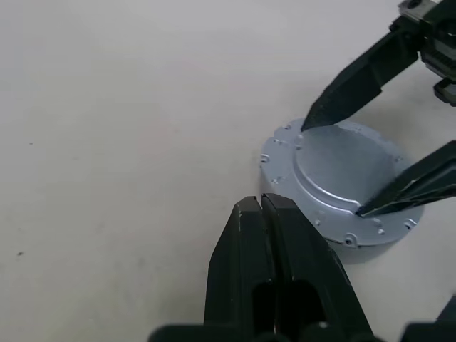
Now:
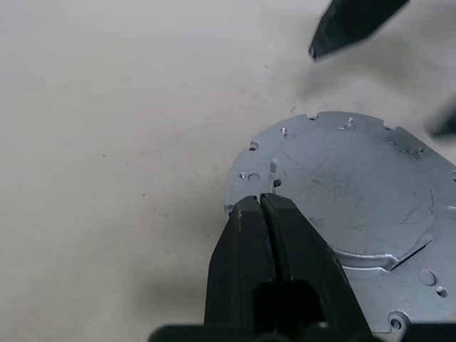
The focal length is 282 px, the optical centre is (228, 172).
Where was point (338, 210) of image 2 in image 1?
[340, 181]
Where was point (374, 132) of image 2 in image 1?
[378, 138]
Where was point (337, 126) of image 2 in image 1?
[351, 130]
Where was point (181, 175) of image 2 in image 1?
[226, 151]
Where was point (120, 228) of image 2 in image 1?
[177, 178]
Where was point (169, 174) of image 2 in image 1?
[218, 150]
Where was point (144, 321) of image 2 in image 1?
[188, 238]
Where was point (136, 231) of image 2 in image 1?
[189, 182]
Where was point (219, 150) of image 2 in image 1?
[258, 139]
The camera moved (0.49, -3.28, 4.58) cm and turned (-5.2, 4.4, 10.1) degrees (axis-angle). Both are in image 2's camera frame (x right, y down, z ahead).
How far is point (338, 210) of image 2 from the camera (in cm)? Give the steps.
Match in image 1: (340, 181)
Lens distortion: small
Corrected for the turn = (340, 181) rotated by (5.2, -4.4, -10.1) degrees = (314, 138)
Disparity in y = 138 − 210 = -72 px
Pixels from centre = 138 − 172 = -34 px
Depth = (focal length × move down − pixels from centre × move ahead) ÷ disparity = (282 × (-3.28) − (-34) × 4.58) ÷ (-72) = (-924.96 − (-155.72)) ÷ (-72) = -769.24 ÷ (-72) = 10.7 cm
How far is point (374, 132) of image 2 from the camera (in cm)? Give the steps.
Match in image 1: (378, 138)
Lens distortion: small
Corrected for the turn = (378, 138) rotated by (5.2, -4.4, -10.1) degrees = (344, 90)
Disparity in y = 90 − 132 = -42 px
Pixels from centre = 90 − 172 = -82 px
Depth = (focal length × move down − pixels from centre × move ahead) ÷ disparity = (282 × (-3.28) − (-82) × 4.58) ÷ (-42) = (-924.96 − (-375.56)) ÷ (-42) = -549.4 ÷ (-42) = 13.1 cm
